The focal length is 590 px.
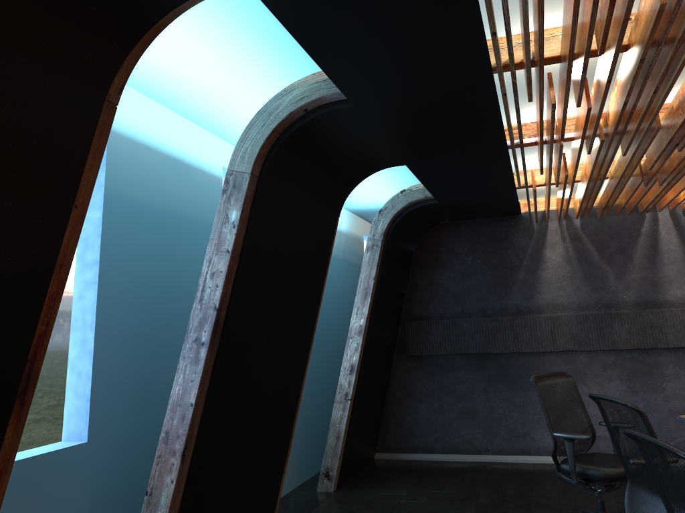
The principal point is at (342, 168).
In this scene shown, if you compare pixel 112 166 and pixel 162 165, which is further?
pixel 162 165

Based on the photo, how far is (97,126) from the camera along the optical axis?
245 cm

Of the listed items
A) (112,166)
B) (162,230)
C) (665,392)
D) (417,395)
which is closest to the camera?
(112,166)

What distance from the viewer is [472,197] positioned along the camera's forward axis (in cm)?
655

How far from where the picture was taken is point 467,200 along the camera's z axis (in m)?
6.72

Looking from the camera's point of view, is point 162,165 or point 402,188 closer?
point 162,165

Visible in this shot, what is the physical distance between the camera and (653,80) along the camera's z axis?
3.35 meters

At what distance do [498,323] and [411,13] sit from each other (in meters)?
5.96

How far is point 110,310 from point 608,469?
3815 mm

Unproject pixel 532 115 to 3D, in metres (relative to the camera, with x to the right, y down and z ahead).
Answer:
(1.81, -0.51, 5.59)

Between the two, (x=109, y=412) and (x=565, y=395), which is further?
(x=565, y=395)

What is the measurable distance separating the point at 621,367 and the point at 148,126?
615 cm

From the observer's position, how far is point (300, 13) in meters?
2.61

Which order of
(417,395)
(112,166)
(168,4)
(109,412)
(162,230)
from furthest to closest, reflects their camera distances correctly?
(417,395) > (162,230) > (112,166) > (109,412) > (168,4)

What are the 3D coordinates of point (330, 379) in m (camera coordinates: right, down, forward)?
(-0.17, 2.85, 7.92)

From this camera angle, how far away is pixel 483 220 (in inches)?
318

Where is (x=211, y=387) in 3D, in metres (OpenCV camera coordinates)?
(-0.80, 1.33, 3.56)

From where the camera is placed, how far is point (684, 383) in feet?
22.6

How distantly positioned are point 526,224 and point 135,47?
6.45 metres

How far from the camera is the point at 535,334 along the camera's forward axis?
7495mm

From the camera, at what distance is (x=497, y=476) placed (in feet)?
21.6

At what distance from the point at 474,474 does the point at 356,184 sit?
396cm

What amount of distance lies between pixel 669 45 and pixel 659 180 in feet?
10.7
